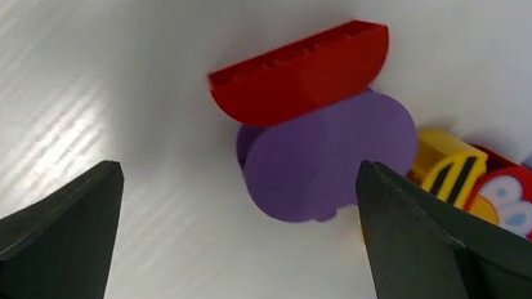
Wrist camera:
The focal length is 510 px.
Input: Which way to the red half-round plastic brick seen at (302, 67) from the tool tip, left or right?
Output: right
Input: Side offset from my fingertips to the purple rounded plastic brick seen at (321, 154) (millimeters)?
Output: 29 mm right
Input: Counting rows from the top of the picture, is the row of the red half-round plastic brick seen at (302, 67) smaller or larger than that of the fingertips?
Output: smaller
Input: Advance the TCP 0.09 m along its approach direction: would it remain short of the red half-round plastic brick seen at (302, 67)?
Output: no
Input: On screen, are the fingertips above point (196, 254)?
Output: yes
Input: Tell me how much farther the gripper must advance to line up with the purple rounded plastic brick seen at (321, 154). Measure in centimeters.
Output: 2.1 cm
